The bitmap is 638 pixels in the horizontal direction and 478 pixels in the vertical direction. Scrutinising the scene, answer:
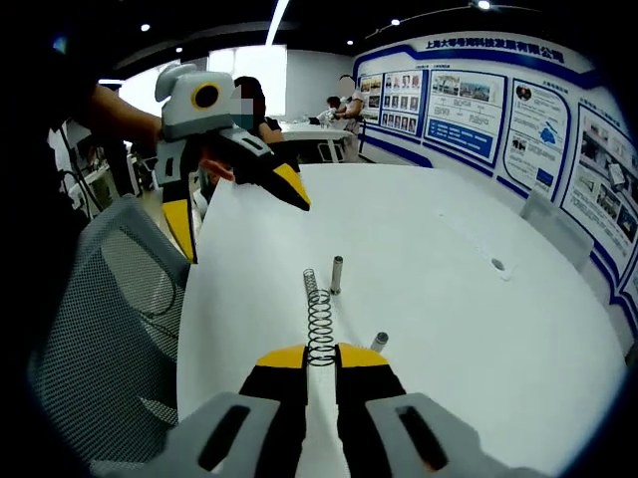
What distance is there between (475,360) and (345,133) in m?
2.295

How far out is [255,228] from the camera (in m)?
0.401

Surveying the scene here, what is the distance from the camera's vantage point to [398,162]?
3069mm

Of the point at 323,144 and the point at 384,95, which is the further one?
the point at 384,95

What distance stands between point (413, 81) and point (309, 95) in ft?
8.074

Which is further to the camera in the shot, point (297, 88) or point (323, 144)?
point (297, 88)

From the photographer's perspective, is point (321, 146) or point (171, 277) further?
point (321, 146)

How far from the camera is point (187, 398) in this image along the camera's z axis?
142mm

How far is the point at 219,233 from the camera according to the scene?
38.2cm

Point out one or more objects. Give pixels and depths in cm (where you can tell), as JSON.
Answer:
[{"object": "pin", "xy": [378, 344], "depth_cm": 16.9}, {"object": "mesh office chair", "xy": [101, 330]}]

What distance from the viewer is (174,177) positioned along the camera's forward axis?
134 mm

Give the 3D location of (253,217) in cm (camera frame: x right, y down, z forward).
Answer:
(-14.9, -6.3, 43.6)

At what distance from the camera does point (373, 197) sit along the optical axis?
0.556 metres

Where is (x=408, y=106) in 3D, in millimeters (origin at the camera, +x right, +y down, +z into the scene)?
(1287, -2111, 2449)

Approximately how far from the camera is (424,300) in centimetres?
27.5

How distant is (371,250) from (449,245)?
0.188 m

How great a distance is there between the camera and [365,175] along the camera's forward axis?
718 mm

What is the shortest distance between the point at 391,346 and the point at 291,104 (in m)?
4.879
